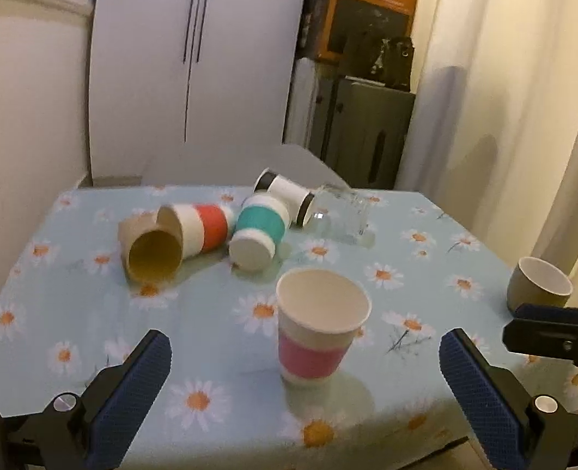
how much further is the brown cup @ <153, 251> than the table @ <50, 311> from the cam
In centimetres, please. 8.7
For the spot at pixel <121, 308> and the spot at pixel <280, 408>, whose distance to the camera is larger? spot at pixel <121, 308>
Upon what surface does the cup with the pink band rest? A floral-patterned tabletop
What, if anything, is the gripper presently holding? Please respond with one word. Nothing
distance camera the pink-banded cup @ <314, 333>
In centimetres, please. 23.0
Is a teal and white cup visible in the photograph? Yes, it is.
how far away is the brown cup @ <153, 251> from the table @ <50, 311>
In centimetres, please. 14.9
